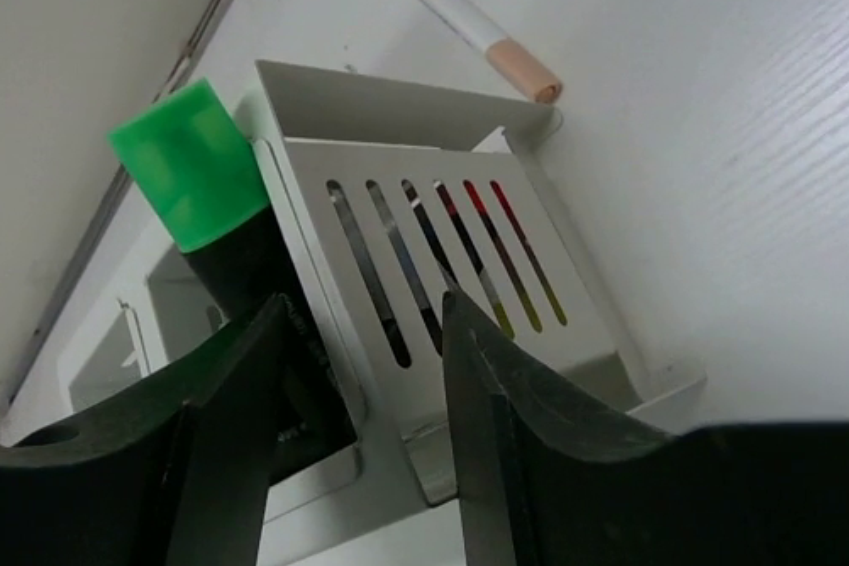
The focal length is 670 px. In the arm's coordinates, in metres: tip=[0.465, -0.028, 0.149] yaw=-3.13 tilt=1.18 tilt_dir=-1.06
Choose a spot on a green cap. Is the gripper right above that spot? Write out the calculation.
Green cap: at (187, 155)
Where the gripper would land: (507, 298)
Offset right in the image ≈ -0.021 m
Offset up in the image ≈ 0.034 m
Image right, in the arm's axes = (cos(yaw), sin(yaw)) = (cos(-3.13), sin(-3.13)) = (-1.000, -0.012)
Image up, in the arm's axes = (-sin(yaw), cos(yaw)) = (0.012, -1.000)
Move = offset right × image right + offset up × image up = -0.021 × (-1.000, -0.012) + 0.034 × (0.012, -1.000) = (0.021, -0.034) m
New position = tip + move = (0.465, -0.028) + (0.021, -0.034) = (0.486, -0.062) m
Distance to move = √(0.021² + (-0.034)²) = 0.040 m
Lined up (within 0.02 m)? 0.040 ≥ 0.02, so no
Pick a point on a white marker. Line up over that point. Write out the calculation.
White marker: at (461, 16)
Where the gripper would land: (507, 298)
Offset right in the image ≈ -0.068 m
Offset up in the image ≈ 0.113 m
Image right, in the arm's axes = (cos(yaw), sin(yaw)) = (cos(-3.13), sin(-3.13)) = (-1.000, -0.012)
Image up, in the arm's axes = (-sin(yaw), cos(yaw)) = (0.012, -1.000)
Move = offset right × image right + offset up × image up = -0.068 × (-1.000, -0.012) + 0.113 × (0.012, -1.000) = (0.069, -0.112) m
New position = tip + move = (0.465, -0.028) + (0.069, -0.112) = (0.534, -0.140) m
Distance to move = √(0.069² + (-0.112)²) = 0.132 m
Already lined up (within 0.02 m)? 0.132 ≥ 0.02, so no
